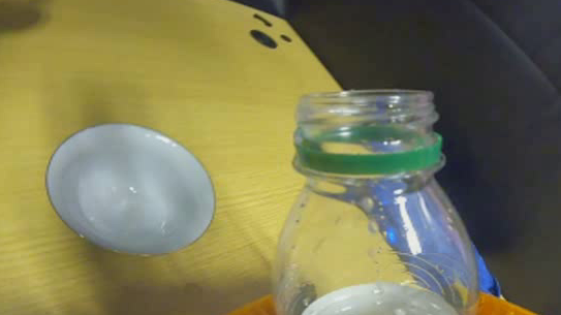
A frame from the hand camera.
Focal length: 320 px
Estimate the camera's range to the surface at (525, 68).
=> 28.9 cm
Estimate the camera's range to the surface at (535, 257).
=> 32.0 cm
Estimate the camera's range to the surface at (232, 139).
=> 27.7 cm
Estimate the camera's range to the surface at (330, 312).
=> 8.0 cm
Estimate the camera's range to the surface at (268, 240).
=> 23.5 cm
Estimate the camera's range to the surface at (550, 59).
=> 25.7 cm
Say the depth of the surface at (280, 120).
=> 34.5 cm
